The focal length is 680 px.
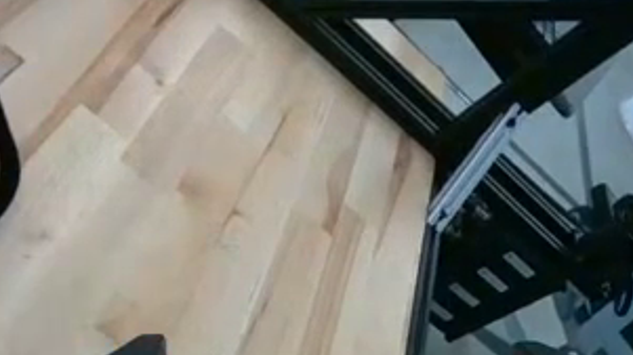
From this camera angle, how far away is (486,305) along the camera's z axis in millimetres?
1255

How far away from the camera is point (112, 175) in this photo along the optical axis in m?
0.518

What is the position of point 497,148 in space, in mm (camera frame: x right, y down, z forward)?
(257, -40, 999)

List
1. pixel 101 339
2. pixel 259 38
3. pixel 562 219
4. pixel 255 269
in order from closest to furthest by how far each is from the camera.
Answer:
pixel 101 339 < pixel 255 269 < pixel 259 38 < pixel 562 219

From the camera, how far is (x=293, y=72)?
2.789 feet

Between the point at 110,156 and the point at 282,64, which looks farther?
the point at 282,64

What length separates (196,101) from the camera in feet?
2.166

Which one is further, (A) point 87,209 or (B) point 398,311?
(B) point 398,311

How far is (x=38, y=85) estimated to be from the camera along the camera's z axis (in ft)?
1.681

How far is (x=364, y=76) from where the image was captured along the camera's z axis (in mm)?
971

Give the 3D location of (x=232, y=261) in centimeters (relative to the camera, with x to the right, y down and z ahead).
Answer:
(-7.1, 7.1, 56.9)

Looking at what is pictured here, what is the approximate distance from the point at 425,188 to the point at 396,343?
1.067 ft

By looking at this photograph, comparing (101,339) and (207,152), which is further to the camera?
(207,152)

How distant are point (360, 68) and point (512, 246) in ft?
1.450

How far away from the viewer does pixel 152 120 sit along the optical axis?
59.5cm

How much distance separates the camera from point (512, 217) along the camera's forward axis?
45.17 inches

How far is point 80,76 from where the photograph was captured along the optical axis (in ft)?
1.817

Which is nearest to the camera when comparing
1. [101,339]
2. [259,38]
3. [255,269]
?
[101,339]

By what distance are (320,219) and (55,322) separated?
35.1cm

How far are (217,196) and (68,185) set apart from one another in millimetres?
154

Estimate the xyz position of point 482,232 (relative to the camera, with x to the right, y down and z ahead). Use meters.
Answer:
(0.280, 0.095, 1.168)

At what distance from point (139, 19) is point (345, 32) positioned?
0.404 m

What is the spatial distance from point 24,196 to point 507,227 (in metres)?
0.883
